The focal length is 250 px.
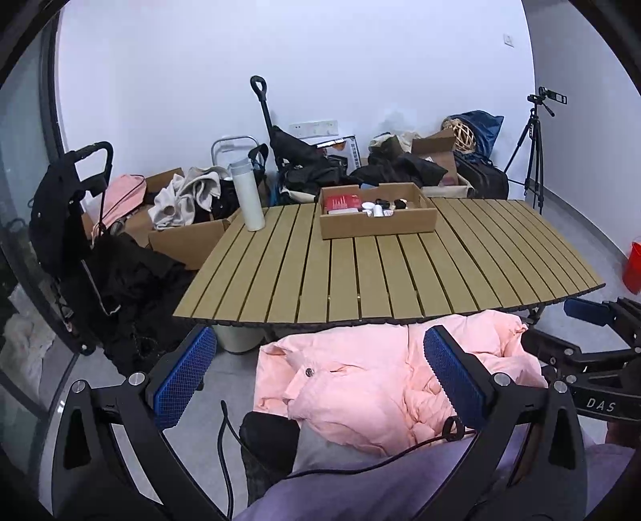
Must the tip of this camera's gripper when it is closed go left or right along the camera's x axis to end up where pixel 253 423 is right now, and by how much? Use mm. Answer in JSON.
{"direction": "left", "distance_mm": 86}

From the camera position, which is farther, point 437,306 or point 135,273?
point 135,273

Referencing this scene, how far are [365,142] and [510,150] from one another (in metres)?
0.950

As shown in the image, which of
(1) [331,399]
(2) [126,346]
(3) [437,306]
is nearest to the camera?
(1) [331,399]

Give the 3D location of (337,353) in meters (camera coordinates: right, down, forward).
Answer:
(0.028, 0.144, 0.342)

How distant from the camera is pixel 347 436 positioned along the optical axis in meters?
0.227

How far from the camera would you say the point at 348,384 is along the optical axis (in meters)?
0.282

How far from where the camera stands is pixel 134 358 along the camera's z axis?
60.5cm

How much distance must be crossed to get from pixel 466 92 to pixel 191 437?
2029mm

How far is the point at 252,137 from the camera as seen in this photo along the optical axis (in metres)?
1.161

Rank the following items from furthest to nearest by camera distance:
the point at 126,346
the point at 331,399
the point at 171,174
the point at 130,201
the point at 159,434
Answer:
the point at 171,174 > the point at 130,201 > the point at 126,346 > the point at 331,399 > the point at 159,434

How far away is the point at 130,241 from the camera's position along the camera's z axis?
2.392 feet

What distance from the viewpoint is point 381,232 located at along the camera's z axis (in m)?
0.626

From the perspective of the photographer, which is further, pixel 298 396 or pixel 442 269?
pixel 442 269

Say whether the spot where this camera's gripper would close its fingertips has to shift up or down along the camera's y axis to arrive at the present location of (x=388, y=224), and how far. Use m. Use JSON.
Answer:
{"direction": "up", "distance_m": 0.114}

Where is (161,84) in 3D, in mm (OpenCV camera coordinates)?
(-943, -1026, 985)

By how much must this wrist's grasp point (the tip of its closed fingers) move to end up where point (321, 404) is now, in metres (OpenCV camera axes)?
(0.005, 0.145, 0.128)

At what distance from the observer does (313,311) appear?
17.74 inches

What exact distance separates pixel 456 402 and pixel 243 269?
1.865ft

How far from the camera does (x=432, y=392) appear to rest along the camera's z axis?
294mm

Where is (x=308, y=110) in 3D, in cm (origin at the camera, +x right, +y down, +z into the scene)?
(-4.9, -75.0, 112.3)

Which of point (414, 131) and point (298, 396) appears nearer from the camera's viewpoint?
point (298, 396)

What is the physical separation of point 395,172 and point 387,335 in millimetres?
646

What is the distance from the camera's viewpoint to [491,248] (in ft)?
1.749

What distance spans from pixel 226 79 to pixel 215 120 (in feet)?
0.800

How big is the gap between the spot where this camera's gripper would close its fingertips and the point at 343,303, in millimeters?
333

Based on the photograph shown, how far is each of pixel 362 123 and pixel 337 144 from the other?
189 millimetres
